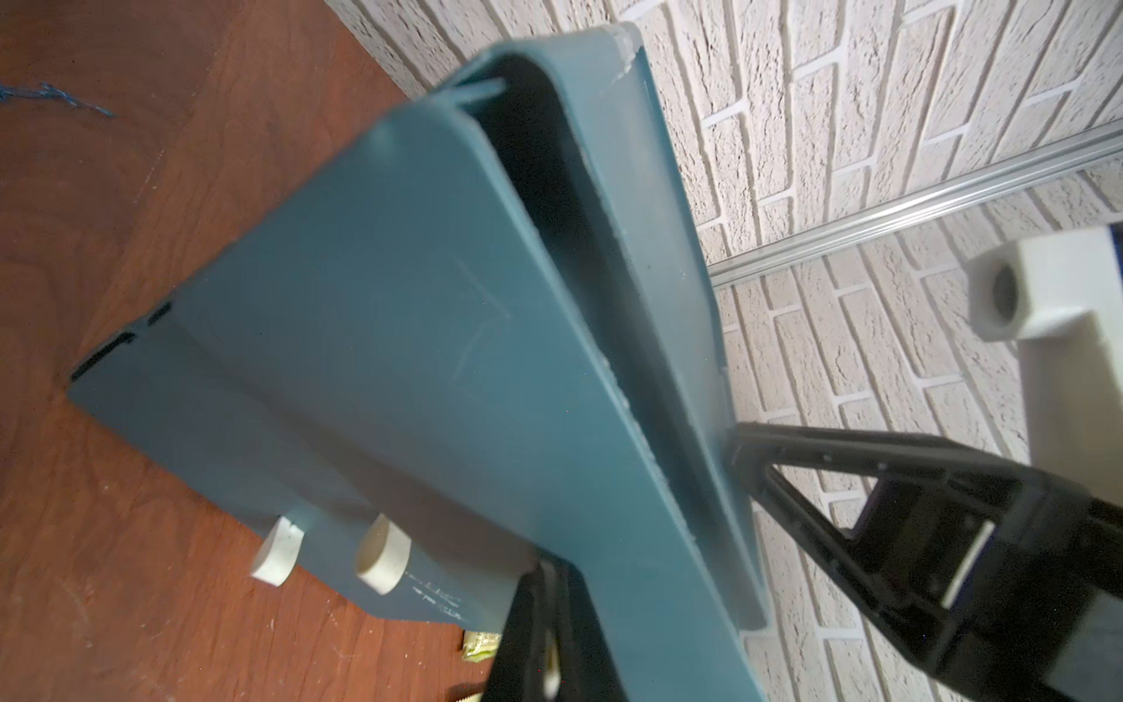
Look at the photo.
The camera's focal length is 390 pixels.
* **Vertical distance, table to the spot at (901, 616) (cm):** 26.8
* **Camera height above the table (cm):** 24.8
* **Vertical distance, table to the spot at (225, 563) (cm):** 0.0
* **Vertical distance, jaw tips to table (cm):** 19.2
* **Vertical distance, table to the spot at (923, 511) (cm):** 28.5
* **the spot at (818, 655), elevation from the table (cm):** 21.8
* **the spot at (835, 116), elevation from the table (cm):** 39.8
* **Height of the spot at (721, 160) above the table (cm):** 26.9
